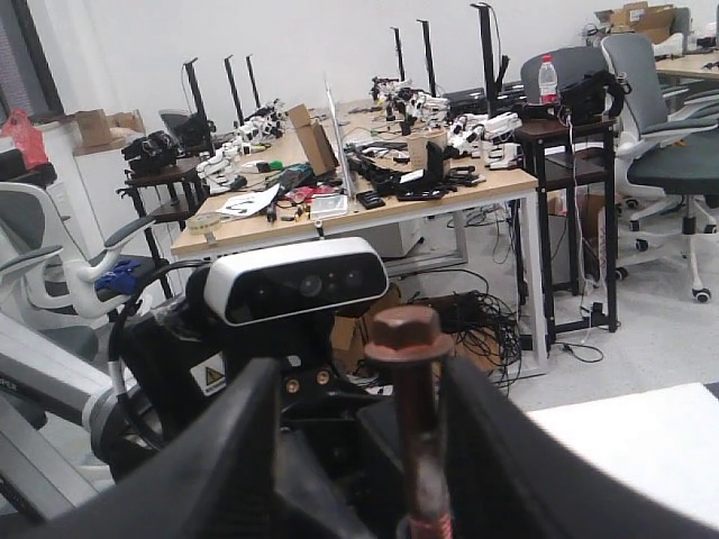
Compared with the bottle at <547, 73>, the brown bolt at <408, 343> sits to the left in the photo.
In the frame, the bottle relative to the box at <93, 124> is on the right.
Camera depth of the box at <93, 124> relative to the brown bolt: farther.
In terms of distance from the viewer, the bottle is, compared with the brown bolt, farther.
